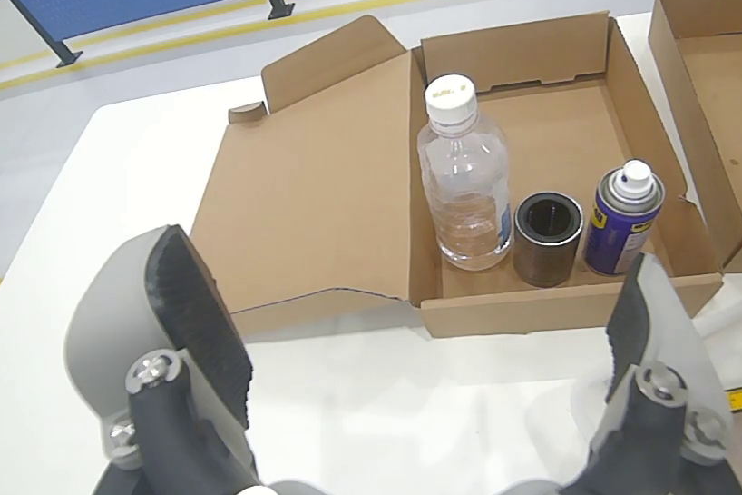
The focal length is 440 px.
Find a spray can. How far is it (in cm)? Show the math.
Pixel: (621, 218)
Edges: (592, 207), (651, 227)
Size in the image = √((651 - 592)² + (227 - 207)²) = 62 px
Physical size ≈ 4.2 cm
Depth = focal length × physical size / size in the image = 440 × 4.2 / 62 = 29.8 cm
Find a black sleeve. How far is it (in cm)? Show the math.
Pixel: (549, 224)
Edges: (514, 237), (579, 242)
Size in the image = √((579 - 514)² + (242 - 237)²) = 65 px
Physical size ≈ 4.7 cm
Depth = focal length × physical size / size in the image = 440 × 4.7 / 65 = 31.8 cm
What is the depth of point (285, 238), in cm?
41.1
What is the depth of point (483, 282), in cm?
38.4
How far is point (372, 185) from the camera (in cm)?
39.5
